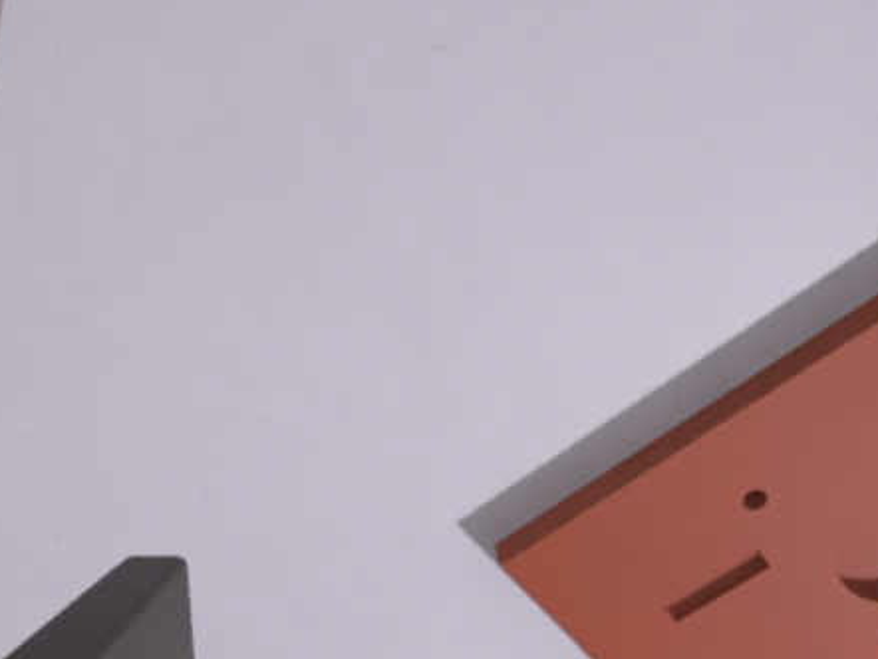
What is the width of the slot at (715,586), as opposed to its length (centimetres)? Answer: 0.9 cm
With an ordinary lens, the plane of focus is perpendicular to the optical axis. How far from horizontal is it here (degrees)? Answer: 23 degrees
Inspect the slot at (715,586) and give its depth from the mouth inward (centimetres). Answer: 0.3 cm
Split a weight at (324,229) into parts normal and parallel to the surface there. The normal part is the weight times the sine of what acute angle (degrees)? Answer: 90 degrees
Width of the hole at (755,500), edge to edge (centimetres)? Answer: 0.7 cm
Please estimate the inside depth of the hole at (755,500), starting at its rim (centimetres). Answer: 0.7 cm
